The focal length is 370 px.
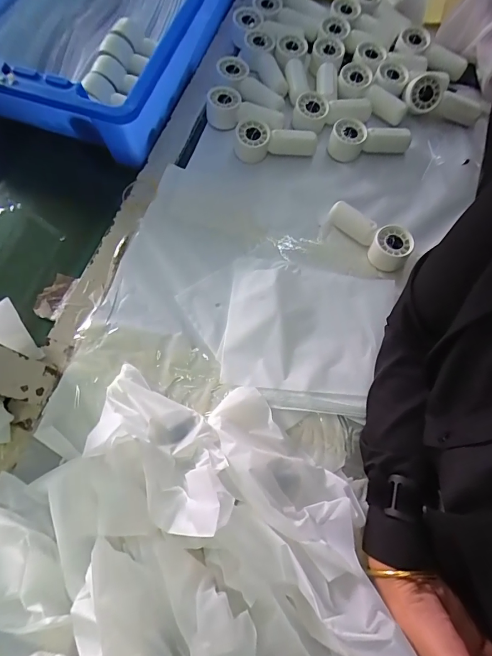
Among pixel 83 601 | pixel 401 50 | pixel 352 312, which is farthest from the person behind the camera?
pixel 401 50

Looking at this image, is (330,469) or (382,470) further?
(330,469)

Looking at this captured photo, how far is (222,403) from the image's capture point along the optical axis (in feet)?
1.28

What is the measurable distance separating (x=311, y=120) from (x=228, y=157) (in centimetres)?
12.3

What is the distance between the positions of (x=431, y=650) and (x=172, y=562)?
0.21 metres

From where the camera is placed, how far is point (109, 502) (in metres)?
0.33

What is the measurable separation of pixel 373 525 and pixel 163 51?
556 millimetres

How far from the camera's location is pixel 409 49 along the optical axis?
55.2cm

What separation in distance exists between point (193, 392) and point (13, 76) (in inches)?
16.48

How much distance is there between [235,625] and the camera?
279mm

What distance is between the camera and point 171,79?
486 millimetres

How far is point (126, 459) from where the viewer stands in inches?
13.89

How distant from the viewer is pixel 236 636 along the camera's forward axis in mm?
274

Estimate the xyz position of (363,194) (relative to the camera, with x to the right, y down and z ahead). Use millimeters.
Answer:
(159, -181, 501)

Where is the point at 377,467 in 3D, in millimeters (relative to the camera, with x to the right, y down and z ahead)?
(121, 129, 341)

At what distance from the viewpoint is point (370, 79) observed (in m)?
0.53

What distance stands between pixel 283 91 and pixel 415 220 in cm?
26.7

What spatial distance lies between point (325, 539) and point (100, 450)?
0.687ft

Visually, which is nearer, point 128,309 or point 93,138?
point 128,309

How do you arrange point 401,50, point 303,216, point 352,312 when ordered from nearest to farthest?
point 352,312 → point 303,216 → point 401,50

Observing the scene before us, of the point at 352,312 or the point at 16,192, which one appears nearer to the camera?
the point at 352,312

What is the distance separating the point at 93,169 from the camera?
1.927ft

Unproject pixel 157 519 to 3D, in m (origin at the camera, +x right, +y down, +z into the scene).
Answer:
(-0.076, 0.164, 0.315)
